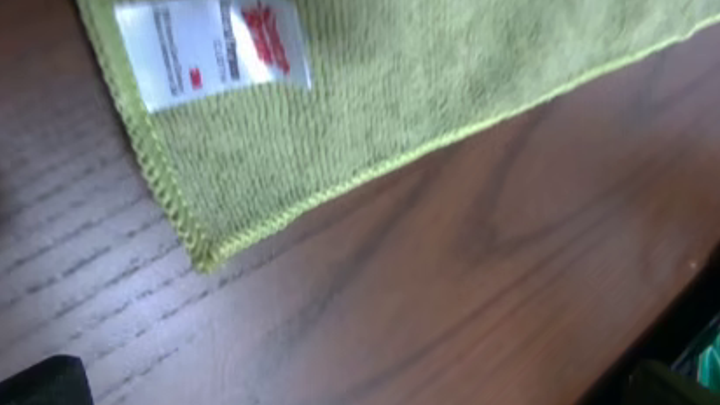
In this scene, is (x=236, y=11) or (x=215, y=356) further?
(x=215, y=356)

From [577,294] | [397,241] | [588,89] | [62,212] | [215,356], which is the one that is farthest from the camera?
[577,294]

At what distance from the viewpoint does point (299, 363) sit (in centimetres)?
17.7

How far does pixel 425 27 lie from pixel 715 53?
178mm

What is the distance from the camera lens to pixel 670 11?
0.219m

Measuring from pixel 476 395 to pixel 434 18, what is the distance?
0.162m

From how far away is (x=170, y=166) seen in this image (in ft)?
0.417

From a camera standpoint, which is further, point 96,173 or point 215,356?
point 215,356

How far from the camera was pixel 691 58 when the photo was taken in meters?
0.247

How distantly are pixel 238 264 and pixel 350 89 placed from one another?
54 millimetres

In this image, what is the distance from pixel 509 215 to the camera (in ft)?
0.689

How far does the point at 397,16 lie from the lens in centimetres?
14.8

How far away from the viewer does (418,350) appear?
20.9 centimetres

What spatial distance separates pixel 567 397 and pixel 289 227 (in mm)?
216

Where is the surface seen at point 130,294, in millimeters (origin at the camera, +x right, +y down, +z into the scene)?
(-55, 22, 134)

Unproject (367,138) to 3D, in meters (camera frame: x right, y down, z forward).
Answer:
(0.002, -0.018, 0.156)

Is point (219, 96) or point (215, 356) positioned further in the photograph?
point (215, 356)

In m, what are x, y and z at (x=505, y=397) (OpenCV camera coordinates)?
(0.066, 0.088, 0.260)

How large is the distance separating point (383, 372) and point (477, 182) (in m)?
0.074

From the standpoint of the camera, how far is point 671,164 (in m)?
0.272

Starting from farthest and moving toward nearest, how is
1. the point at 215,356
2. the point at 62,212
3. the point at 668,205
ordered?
the point at 668,205
the point at 215,356
the point at 62,212

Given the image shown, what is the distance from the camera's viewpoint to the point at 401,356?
0.671 feet

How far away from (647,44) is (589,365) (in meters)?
0.169
